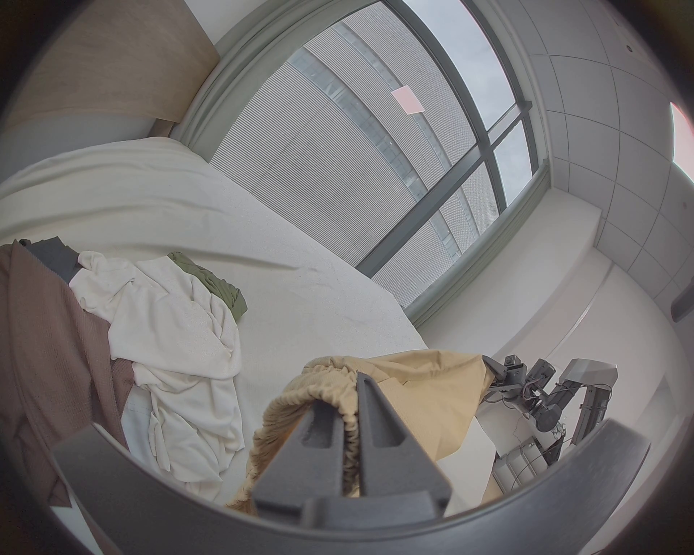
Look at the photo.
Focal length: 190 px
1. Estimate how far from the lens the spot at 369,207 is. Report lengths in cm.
roughly 134.1 cm
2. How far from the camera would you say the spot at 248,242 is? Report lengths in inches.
roughly 20.2 in
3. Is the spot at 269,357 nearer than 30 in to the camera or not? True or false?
true
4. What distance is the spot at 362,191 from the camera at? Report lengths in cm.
roughly 125.0 cm
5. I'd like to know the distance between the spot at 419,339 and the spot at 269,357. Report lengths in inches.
roughly 45.7 in
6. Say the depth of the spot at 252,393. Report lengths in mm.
roughly 228 mm
